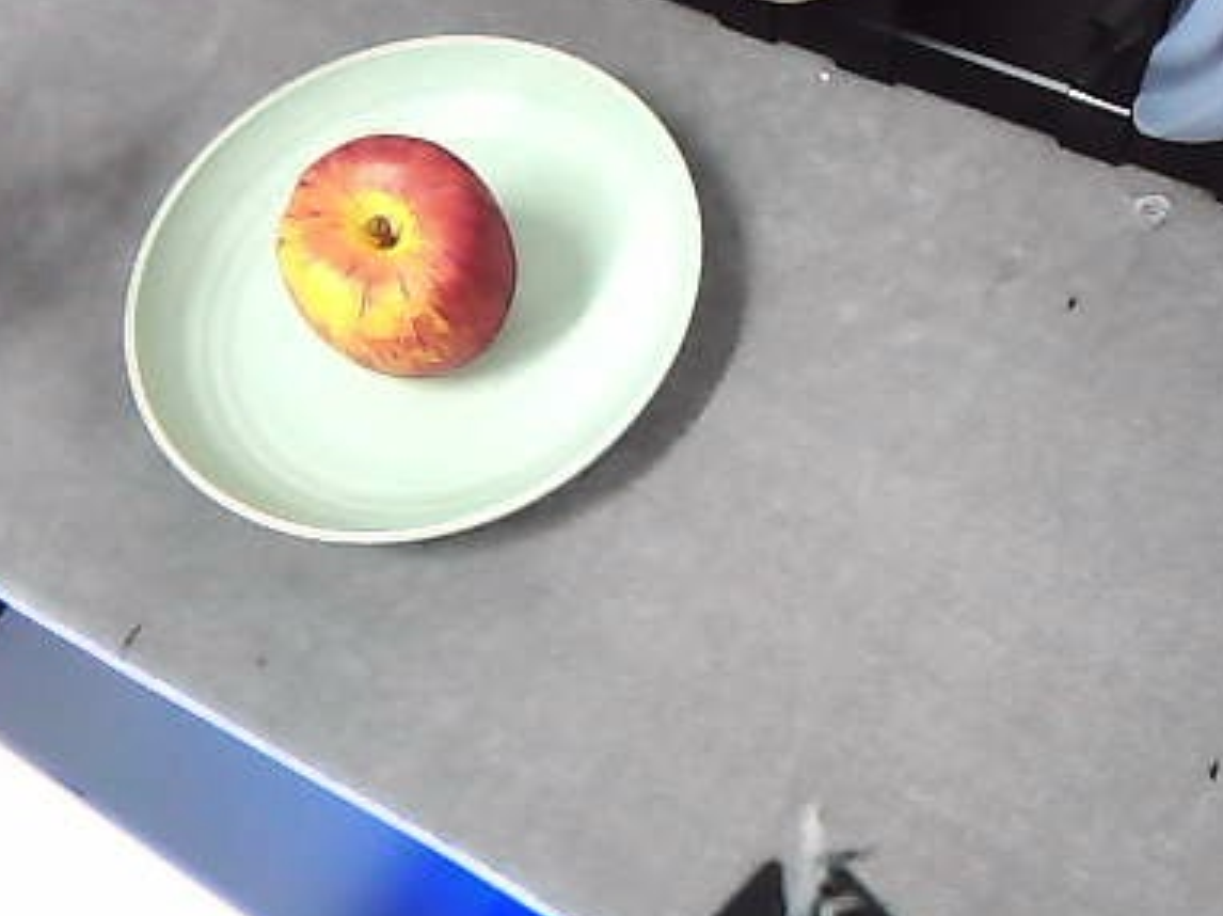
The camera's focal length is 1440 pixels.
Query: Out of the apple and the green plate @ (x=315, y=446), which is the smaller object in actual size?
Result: the apple
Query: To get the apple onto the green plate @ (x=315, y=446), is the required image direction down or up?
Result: down
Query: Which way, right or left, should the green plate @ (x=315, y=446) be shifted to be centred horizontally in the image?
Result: right
